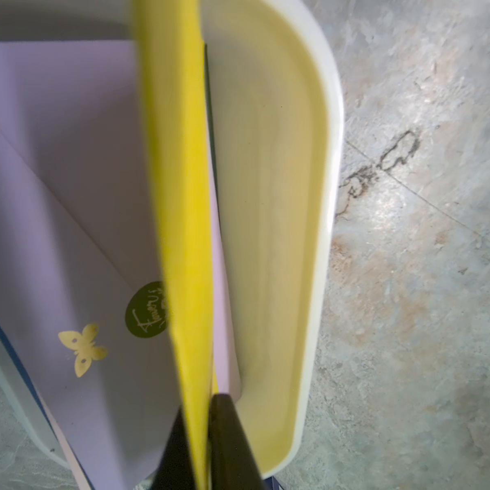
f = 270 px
Relative to the gripper's fingertips, the lilac envelope at column 10, row 169 is positioned 6.2 centimeters left, 7.0 centimeters up and 2.6 centimeters forward.
